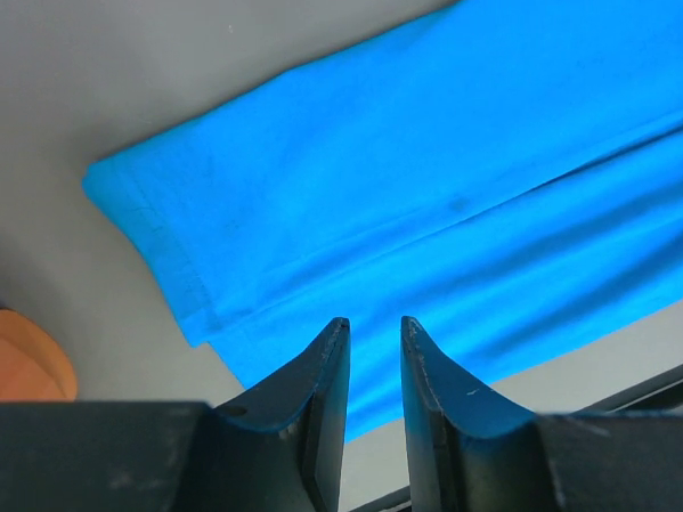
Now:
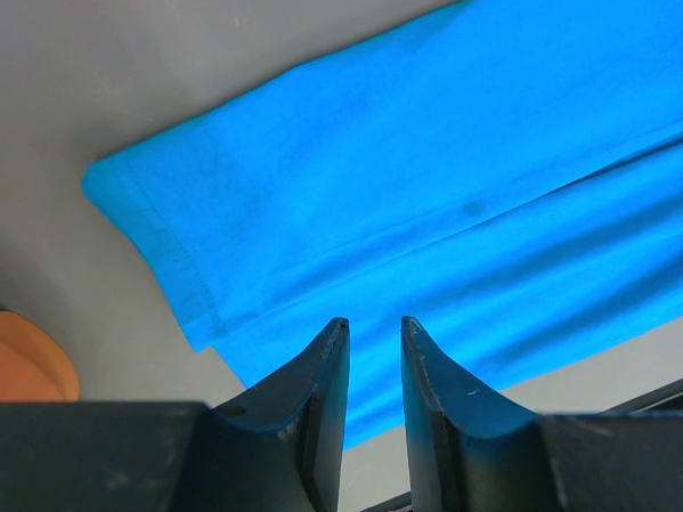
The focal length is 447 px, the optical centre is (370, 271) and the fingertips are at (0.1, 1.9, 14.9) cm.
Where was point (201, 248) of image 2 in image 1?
[196, 245]
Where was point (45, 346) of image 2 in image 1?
[43, 343]
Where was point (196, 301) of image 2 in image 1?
[192, 297]
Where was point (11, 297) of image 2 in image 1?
[11, 294]
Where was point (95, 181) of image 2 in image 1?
[95, 180]
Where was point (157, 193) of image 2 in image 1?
[155, 192]
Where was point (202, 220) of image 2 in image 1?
[197, 219]
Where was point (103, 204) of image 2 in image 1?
[102, 203]
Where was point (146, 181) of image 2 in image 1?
[144, 181]
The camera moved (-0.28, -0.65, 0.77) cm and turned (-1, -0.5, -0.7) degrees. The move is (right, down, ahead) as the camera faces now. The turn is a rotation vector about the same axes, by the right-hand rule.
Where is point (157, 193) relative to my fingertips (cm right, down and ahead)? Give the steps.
In image 1: (155, 192)
Lens distortion: small
With the camera's turn undone = (155, 192) rotated by (1, 0.5, 0.7) degrees = (160, 182)
Parallax in y = 182 - 193 = -11 px
Pixels from centre = 182 - 271 = -89 px
Depth = (focal length * move down - pixels from centre * move ahead) / parallax = (447 * (-0.65) - (-89) * 0.77) / (-11) = (-290.55 - (-68.53)) / (-11) = -222.02 / (-11) = 20.2 cm
Right of the camera = (x - centre x) * depth / focal length = (157 - 370) * 20.2 / 447 = -9.6 cm
Down from the camera = (y - centre y) * depth / focal length = (193 - 271) * 20.2 / 447 = -3.5 cm
Offset = (right, down, depth) - fingertips = (-9.6, -3.5, 20.2) - (0.1, 1.9, 14.9) = (-9.7, -5.4, 5.3) cm
Would the fingertips close on that exact spot? no
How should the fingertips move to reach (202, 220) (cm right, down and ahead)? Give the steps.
In image 1: (197, 219)
Lens distortion: small
With the camera's turn undone = (197, 219) rotated by (1, 0.5, 0.7) degrees = (202, 209)
Parallax in y = 209 - 220 = -11 px
Pixels from centre = 209 - 271 = -62 px
Depth = (focal length * move down - pixels from centre * move ahead) / parallax = (447 * (-0.65) - (-62) * 0.77) / (-11) = (-290.55 - (-47.74)) / (-11) = -242.81 / (-11) = 22.1 cm
Right of the camera = (x - centre x) * depth / focal length = (202 - 370) * 22.1 / 447 = -8.3 cm
Down from the camera = (y - centre y) * depth / focal length = (220 - 271) * 22.1 / 447 = -2.5 cm
Offset = (right, down, depth) - fingertips = (-8.3, -2.5, 22.1) - (0.1, 1.9, 14.9) = (-8.4, -4.4, 7.2) cm
Would the fingertips close on that exact spot? no
